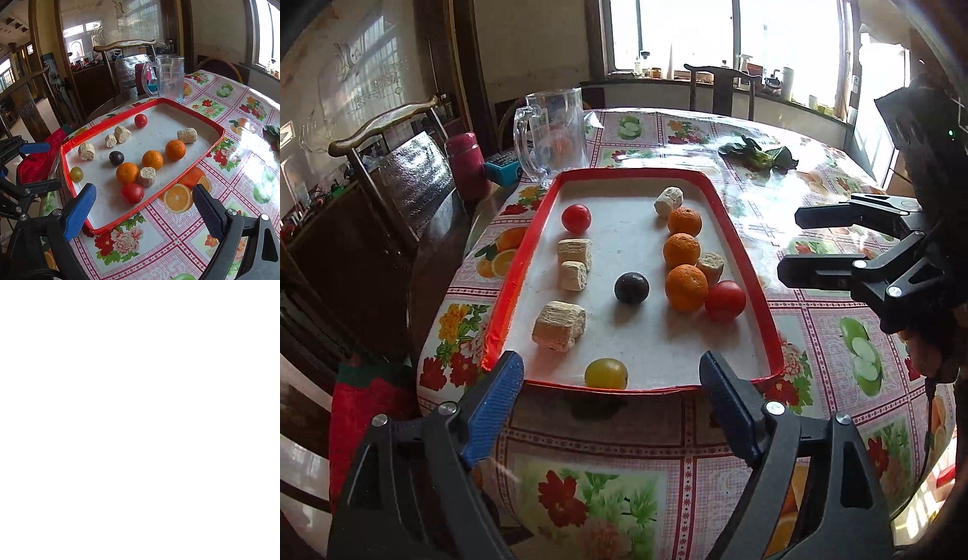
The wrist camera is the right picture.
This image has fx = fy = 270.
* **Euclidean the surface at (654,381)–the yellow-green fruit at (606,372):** 3.8 centimeters.
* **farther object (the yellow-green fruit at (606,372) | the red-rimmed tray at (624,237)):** The red-rimmed tray.
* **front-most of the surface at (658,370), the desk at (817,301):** The surface at (658,370).
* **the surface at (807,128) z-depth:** 117.5 centimeters.
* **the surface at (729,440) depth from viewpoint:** 7.2 centimeters.
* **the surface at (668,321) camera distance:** 20.6 centimeters.
